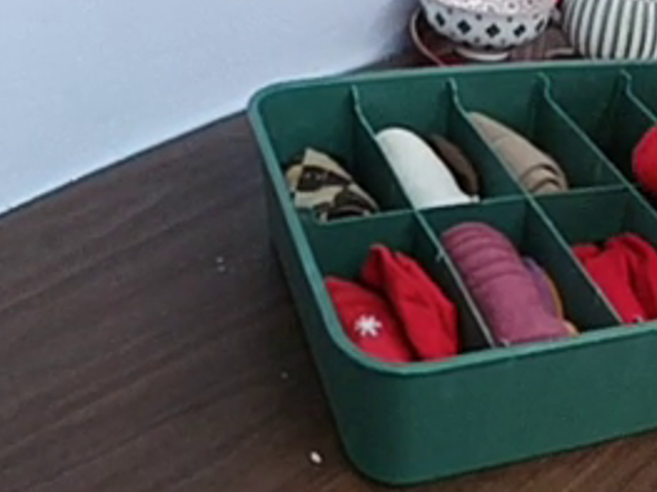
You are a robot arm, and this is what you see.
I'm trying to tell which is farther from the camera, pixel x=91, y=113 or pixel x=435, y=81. pixel x=91, y=113
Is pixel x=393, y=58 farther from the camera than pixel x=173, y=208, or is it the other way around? pixel x=393, y=58
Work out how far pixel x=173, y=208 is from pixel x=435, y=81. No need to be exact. about 7 in
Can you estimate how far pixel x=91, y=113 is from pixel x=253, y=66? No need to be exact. about 6 in
